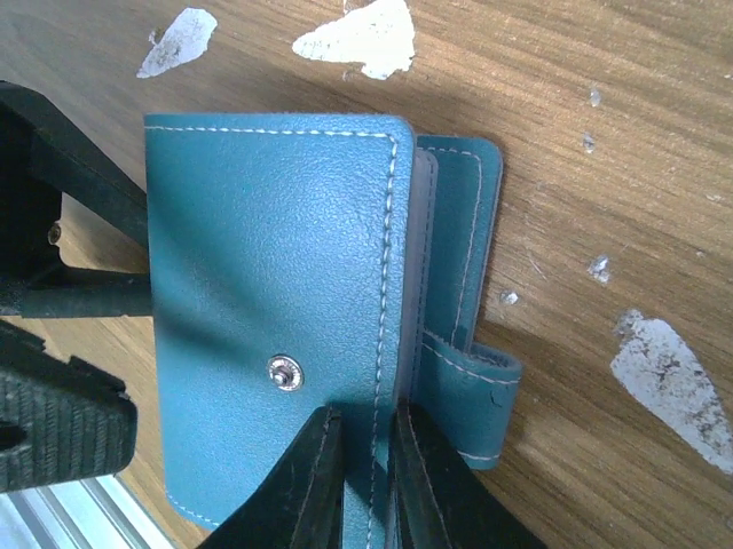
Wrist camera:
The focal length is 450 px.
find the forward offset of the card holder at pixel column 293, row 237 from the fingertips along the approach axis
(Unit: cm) 0.8 cm
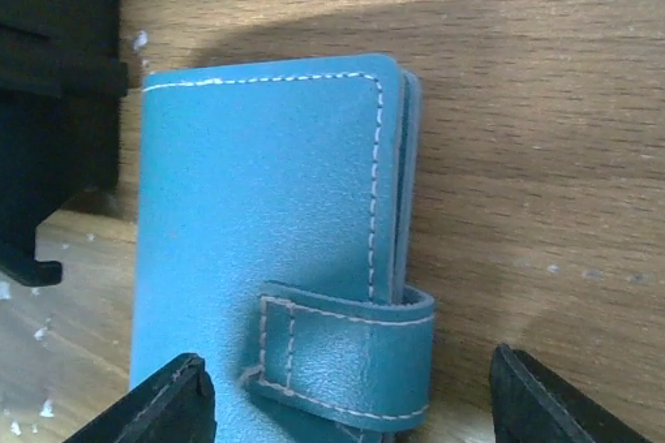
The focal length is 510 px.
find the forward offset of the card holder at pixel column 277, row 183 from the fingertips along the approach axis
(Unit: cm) 1.9 cm
